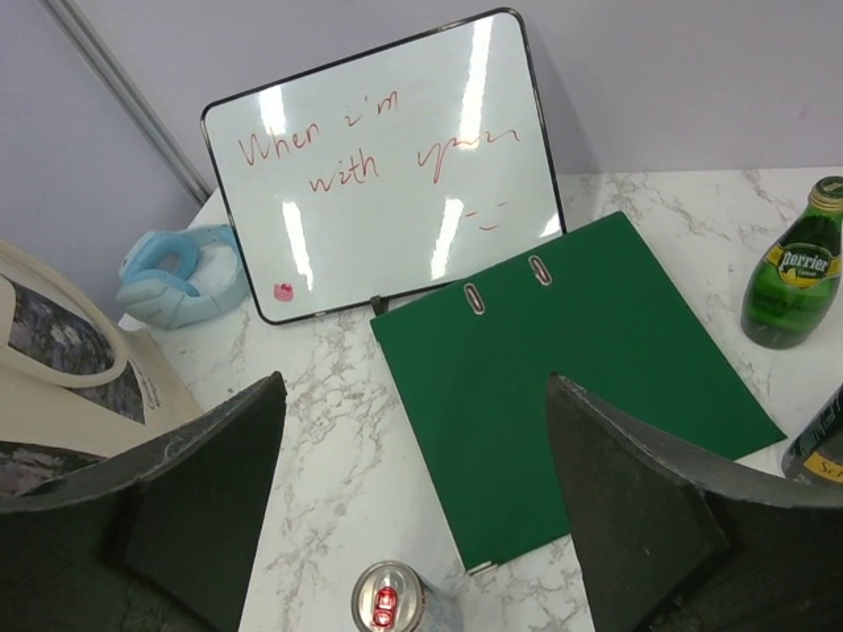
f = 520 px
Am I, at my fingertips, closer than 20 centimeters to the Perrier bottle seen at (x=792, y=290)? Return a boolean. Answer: False
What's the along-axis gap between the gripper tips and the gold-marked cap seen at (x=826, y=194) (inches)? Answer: 9.6 inches
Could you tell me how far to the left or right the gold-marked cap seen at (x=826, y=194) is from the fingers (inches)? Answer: 12.5 inches right
